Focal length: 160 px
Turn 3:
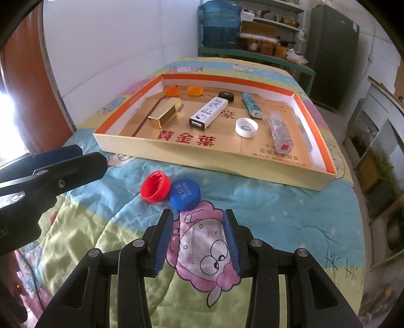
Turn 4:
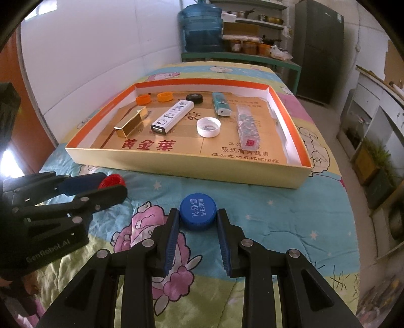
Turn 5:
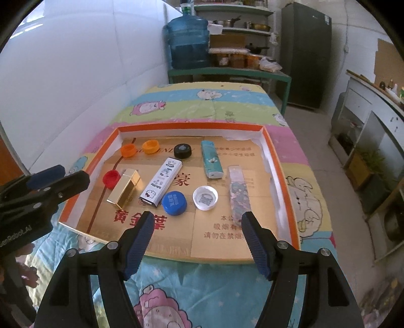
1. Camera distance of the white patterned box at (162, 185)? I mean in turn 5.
Approximately 20.2 centimeters
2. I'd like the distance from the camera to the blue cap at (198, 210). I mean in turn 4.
Approximately 11.7 centimeters
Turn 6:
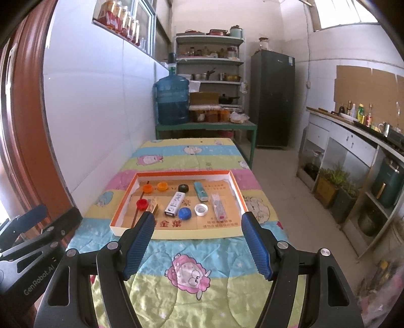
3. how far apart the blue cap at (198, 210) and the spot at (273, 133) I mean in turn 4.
Approximately 15.4 centimeters
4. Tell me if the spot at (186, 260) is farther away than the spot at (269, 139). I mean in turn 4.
No
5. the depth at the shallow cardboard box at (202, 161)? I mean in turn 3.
Approximately 15.8 centimeters
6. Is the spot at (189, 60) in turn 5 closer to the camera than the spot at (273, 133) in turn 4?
No
